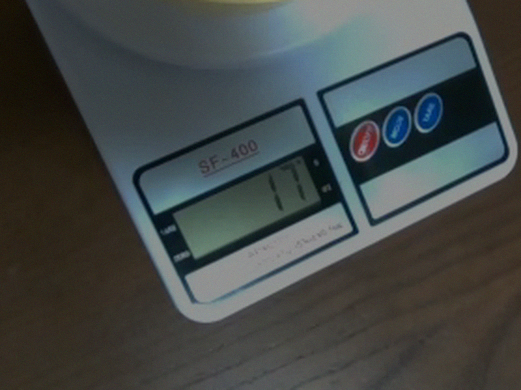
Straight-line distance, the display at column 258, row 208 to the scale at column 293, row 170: 1.9 cm.
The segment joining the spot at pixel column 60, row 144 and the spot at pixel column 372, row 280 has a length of 13.1 cm.
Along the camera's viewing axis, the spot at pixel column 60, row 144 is 23.6 cm out.
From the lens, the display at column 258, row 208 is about 22.4 cm away.
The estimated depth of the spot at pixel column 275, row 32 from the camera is 20.9 cm.
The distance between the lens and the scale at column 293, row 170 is 22.6 cm.
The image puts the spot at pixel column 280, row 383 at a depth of 23.9 cm.
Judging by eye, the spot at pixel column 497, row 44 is 26.0 cm from the camera.
